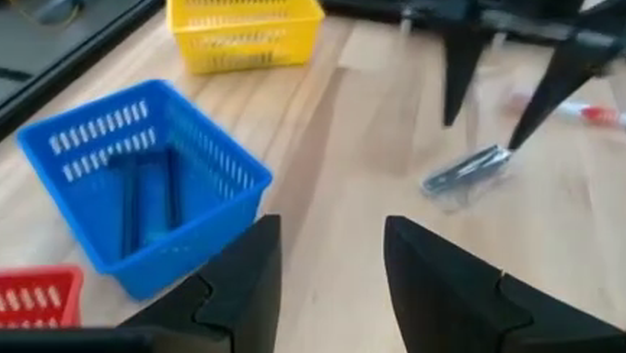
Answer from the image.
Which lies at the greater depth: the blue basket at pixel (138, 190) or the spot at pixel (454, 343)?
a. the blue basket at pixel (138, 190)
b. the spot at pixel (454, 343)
a
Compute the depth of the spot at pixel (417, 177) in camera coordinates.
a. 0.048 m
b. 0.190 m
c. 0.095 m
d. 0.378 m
d
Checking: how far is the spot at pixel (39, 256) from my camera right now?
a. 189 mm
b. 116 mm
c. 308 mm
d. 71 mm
c
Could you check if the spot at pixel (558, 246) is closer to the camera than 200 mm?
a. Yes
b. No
b
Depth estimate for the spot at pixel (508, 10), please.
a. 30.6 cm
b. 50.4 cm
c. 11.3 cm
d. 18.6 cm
a
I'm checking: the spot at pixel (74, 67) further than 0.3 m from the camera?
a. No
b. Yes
b
